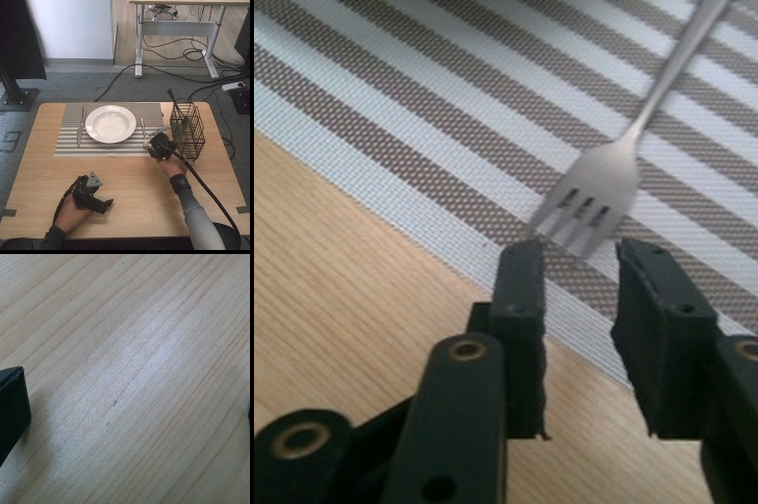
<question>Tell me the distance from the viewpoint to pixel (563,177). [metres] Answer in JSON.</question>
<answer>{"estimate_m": 0.155}</answer>
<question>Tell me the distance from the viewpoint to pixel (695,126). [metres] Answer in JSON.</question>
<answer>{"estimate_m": 0.164}</answer>
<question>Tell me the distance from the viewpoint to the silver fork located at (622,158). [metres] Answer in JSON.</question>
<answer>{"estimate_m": 0.157}</answer>
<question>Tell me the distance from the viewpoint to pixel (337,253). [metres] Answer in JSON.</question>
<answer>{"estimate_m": 0.146}</answer>
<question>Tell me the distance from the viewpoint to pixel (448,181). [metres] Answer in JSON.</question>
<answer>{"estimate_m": 0.155}</answer>
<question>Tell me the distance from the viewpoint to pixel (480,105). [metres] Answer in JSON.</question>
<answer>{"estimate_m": 0.166}</answer>
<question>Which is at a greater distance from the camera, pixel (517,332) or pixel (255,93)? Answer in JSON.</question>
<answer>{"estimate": "pixel (255,93)"}</answer>
